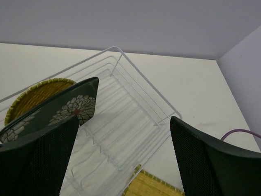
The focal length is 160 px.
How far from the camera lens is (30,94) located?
11.93 inches

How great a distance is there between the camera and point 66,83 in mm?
355

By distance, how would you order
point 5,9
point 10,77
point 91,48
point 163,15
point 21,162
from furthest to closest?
point 91,48, point 163,15, point 10,77, point 5,9, point 21,162

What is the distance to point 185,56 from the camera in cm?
77.9

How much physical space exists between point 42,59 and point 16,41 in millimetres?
97

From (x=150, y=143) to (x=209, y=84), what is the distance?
432 millimetres

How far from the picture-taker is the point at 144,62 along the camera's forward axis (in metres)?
0.67

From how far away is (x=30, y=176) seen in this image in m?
0.08

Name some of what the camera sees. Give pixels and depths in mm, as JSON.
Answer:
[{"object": "black plate", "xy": [60, 110], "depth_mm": 335}, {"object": "rack", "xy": [134, 110], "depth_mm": 552}, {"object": "round orange woven plate", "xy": [35, 92], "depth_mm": 310}]

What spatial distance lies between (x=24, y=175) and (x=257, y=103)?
34.79 inches

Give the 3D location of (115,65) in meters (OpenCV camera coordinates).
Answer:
(-0.054, -0.120, 0.594)

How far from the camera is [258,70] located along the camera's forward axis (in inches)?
27.59

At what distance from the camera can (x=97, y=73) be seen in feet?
1.86

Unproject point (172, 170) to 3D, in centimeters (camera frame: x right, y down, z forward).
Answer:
(13.4, 23.0, 50.6)

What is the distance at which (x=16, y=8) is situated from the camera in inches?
16.42

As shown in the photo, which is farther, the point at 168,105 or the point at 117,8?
the point at 168,105

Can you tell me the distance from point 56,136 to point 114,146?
1.274ft

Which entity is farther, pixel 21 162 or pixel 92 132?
pixel 92 132
